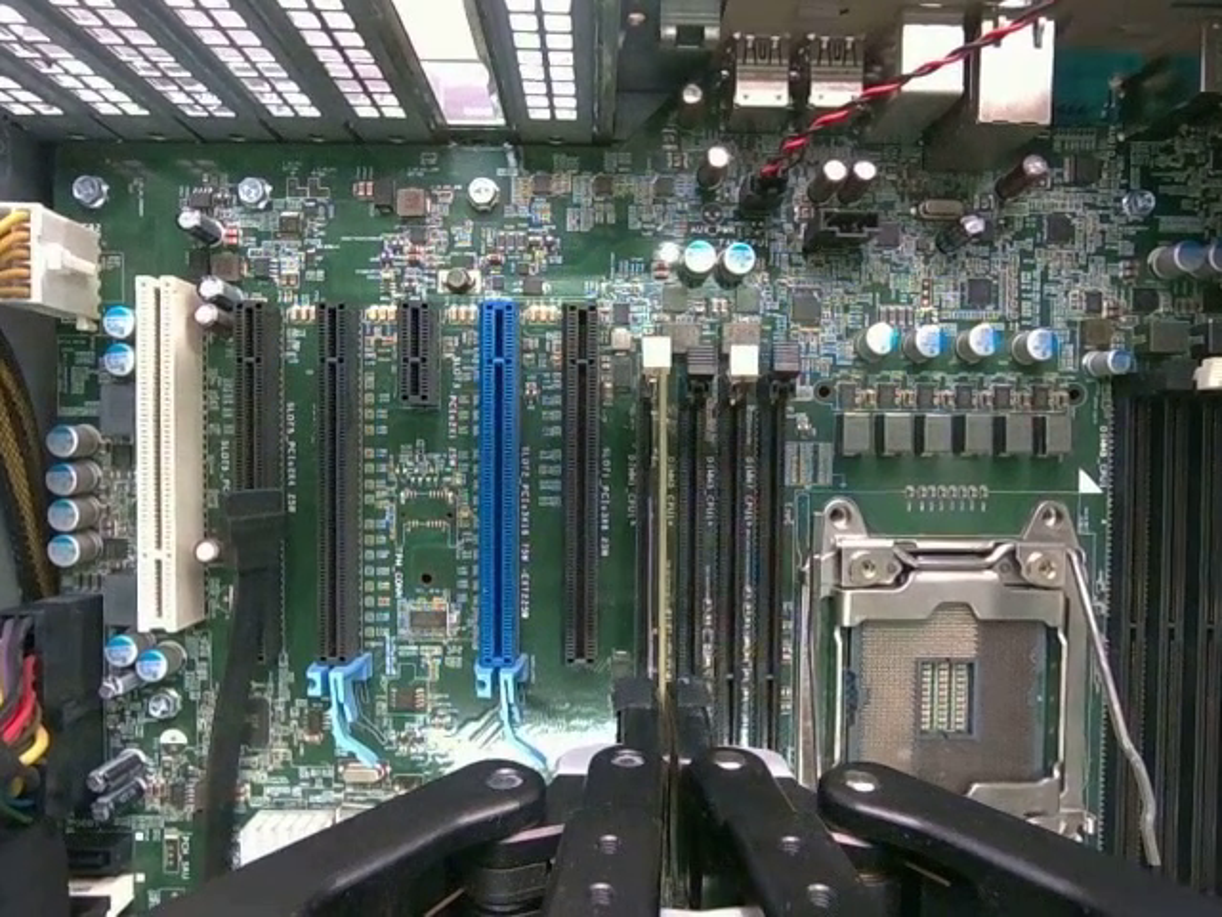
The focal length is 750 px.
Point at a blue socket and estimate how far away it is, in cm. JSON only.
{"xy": [501, 478], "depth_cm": 18.9}
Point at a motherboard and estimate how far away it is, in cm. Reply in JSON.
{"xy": [440, 574], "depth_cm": 19.5}
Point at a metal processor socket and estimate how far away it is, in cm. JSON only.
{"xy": [946, 669], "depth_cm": 19.4}
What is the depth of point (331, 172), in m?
0.192
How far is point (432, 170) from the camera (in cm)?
19.2
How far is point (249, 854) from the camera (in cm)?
18.7
